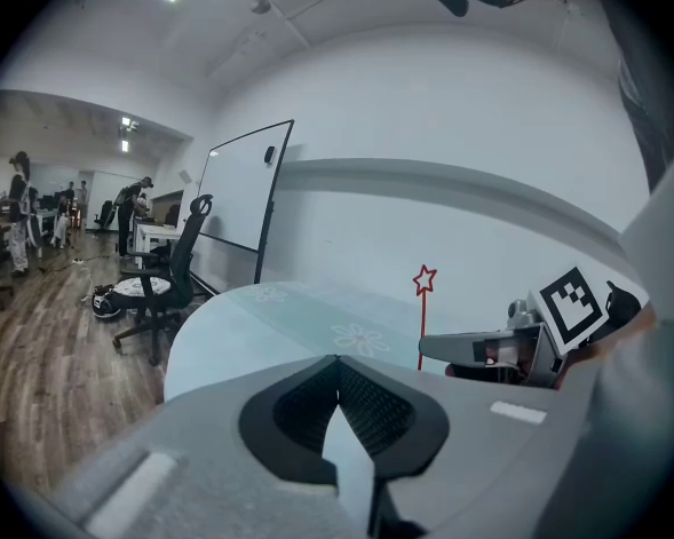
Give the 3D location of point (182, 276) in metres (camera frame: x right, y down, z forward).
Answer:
(-1.059, 0.043, 0.952)

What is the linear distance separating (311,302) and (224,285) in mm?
1566

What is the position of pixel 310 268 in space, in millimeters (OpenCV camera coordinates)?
(-187, -9, 1215)

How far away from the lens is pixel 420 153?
0.747 meters

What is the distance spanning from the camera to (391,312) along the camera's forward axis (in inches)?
27.43

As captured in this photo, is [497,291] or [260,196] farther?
[260,196]

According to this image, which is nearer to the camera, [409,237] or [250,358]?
[250,358]

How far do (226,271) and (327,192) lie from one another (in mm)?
1373

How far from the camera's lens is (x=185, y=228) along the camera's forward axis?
1.082 metres

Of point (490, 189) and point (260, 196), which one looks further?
point (260, 196)

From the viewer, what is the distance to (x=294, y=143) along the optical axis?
1.098 metres

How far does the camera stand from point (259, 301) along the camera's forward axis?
51.6 cm

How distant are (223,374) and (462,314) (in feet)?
3.424

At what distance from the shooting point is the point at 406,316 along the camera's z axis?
68.9cm

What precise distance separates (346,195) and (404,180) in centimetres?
38.1

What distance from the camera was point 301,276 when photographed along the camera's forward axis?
125.1cm

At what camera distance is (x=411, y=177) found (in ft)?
2.996
